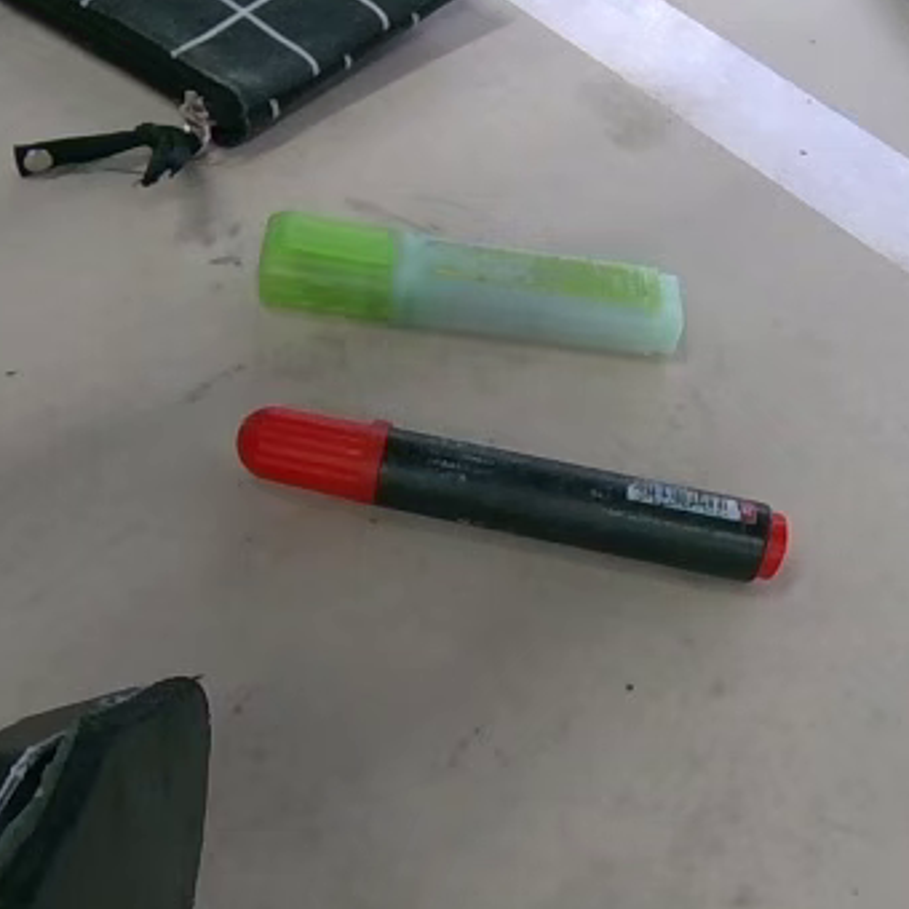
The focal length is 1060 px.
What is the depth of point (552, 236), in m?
0.27
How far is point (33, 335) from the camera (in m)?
0.22
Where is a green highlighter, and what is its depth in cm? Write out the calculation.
Position in the image: (322, 263)
Endpoints: (264, 256), (679, 315)
Size in the image = √((679 - 264)² + (315 - 256)²) = 419 px
Physical size ≈ 9.7 cm
Distance from the camera = focal length × physical size / size in the image = 1060 × 9.7 / 419 = 24.5 cm
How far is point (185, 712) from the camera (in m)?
0.10
